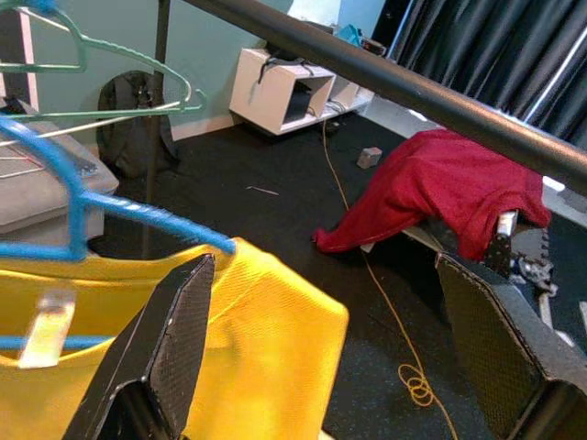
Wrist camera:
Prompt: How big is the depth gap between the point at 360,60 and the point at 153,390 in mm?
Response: 119mm

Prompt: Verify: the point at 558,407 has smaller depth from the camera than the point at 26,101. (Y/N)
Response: Y

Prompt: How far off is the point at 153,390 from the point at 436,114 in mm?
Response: 165mm

